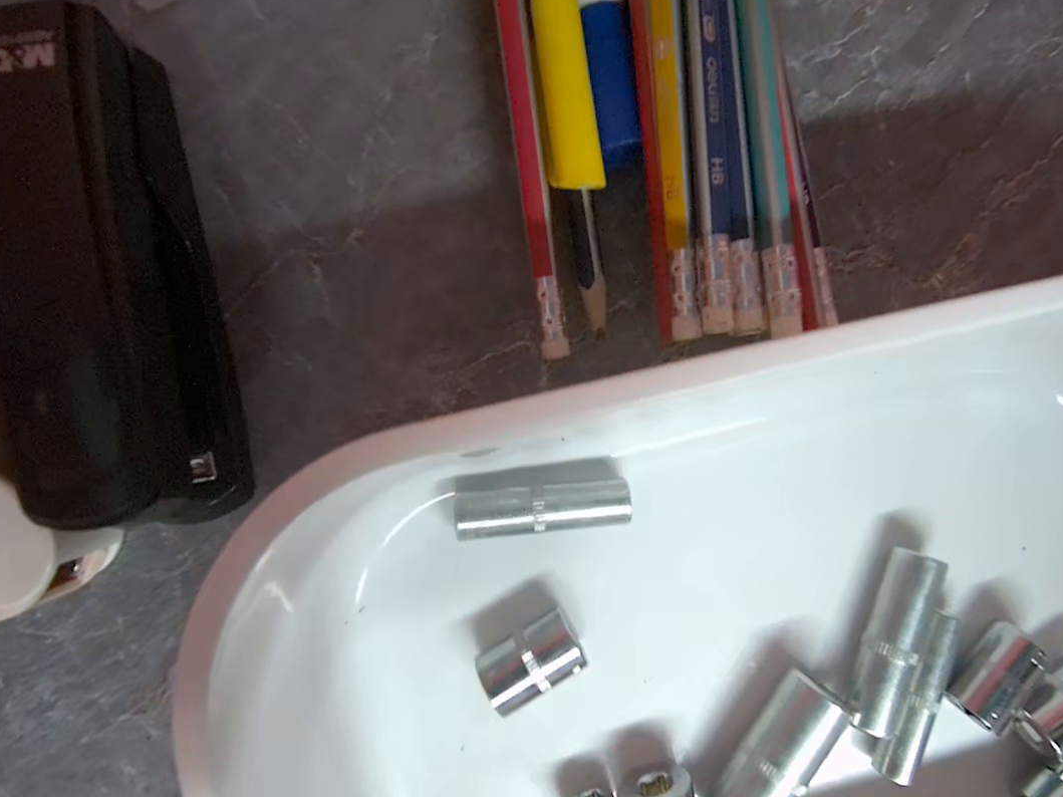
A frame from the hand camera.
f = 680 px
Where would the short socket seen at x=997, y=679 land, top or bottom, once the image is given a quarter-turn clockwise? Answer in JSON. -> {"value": "bottom"}
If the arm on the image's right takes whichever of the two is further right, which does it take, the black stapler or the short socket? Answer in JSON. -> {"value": "the short socket"}
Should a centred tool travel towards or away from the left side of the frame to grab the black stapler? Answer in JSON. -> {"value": "towards"}
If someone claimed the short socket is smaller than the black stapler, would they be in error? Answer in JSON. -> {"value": "no"}
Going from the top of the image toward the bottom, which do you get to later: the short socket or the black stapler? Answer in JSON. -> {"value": "the short socket"}
